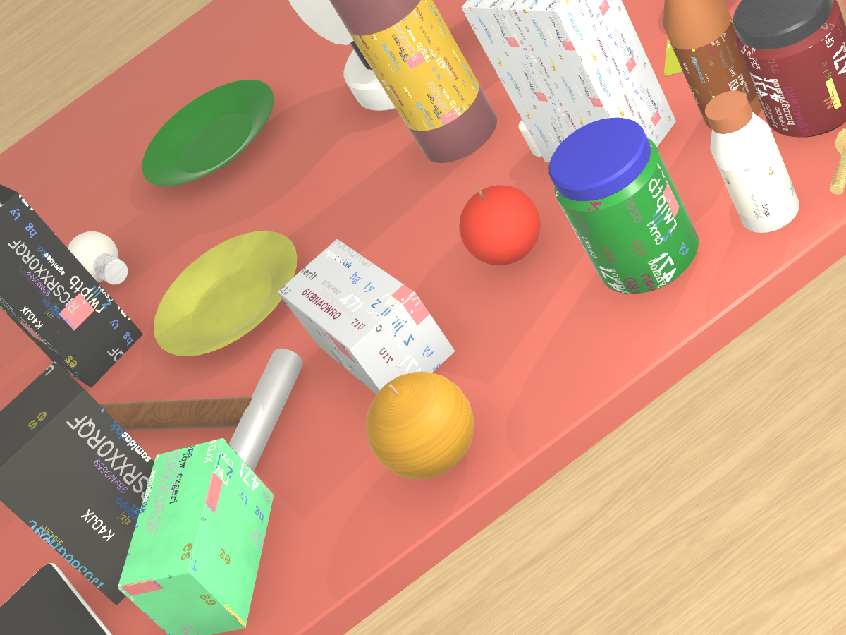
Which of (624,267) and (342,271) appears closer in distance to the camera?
(624,267)

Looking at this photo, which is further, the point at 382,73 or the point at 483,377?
the point at 382,73

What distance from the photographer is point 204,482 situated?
39.31 inches

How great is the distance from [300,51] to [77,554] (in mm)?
706

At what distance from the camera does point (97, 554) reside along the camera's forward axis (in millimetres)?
1042

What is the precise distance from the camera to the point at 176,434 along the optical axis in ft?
3.87

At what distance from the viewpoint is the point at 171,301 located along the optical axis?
1.29m

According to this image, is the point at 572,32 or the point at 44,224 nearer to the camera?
the point at 572,32

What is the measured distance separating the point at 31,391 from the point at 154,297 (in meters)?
0.33

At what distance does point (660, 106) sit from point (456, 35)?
0.34 meters

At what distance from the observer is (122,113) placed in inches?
64.83

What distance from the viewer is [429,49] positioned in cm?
119.0

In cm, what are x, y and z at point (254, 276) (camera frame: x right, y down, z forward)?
(-15.5, -3.7, 127.7)

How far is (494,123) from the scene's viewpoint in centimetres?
126.7

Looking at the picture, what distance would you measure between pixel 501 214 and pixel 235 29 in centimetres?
69.1

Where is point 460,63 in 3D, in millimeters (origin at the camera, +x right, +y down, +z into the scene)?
(33, -223, 1221)

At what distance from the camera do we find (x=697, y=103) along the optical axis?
43.83 inches
